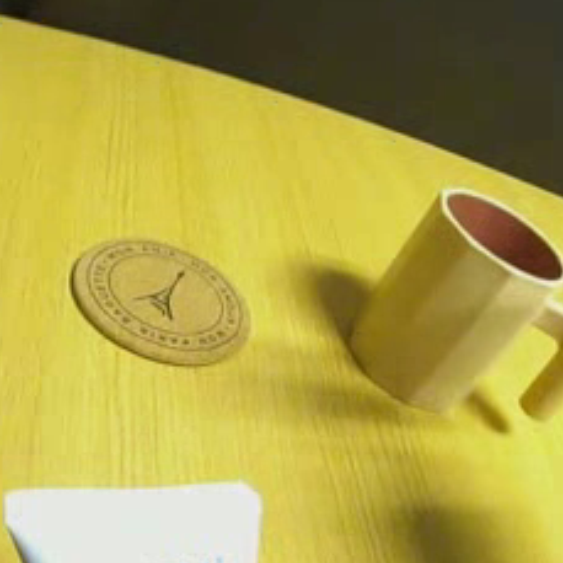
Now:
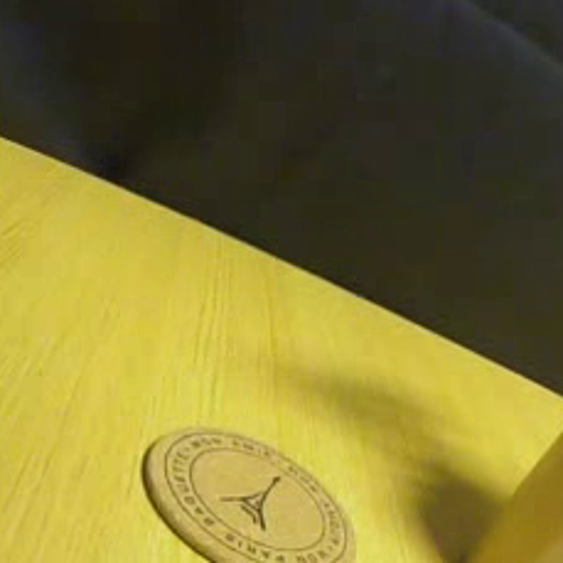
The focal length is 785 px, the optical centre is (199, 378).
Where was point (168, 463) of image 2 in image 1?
[90, 276]
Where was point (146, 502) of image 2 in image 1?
[76, 312]
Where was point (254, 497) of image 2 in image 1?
[162, 293]
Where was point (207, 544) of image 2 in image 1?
[127, 339]
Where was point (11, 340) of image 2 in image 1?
out of view
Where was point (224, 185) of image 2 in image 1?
[117, 14]
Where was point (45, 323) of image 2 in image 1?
out of view
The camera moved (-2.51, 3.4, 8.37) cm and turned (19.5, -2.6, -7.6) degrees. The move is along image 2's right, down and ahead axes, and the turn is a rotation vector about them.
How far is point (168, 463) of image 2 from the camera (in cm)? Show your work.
Match in image 1: (90, 276)
Lens distortion: too large to triangulate
Depth by eye ≈ 29.6 cm
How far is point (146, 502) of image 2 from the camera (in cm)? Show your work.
Match in image 1: (76, 312)
Lens distortion: too large to triangulate
Depth by eye ≈ 27.4 cm
